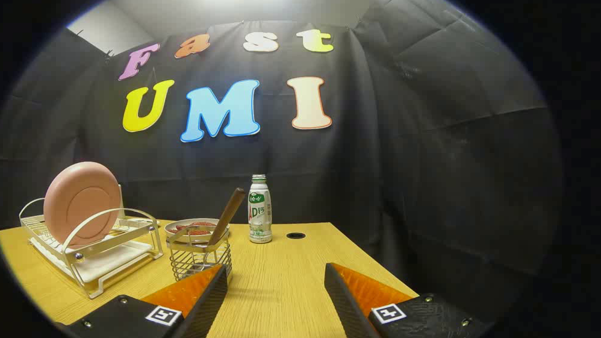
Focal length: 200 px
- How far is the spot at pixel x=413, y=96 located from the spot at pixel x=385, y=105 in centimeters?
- ~17.0 centimetres
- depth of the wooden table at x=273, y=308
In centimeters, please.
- ~18.7 centimetres
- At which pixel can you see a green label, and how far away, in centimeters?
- x=261, y=209, 46.7 centimetres
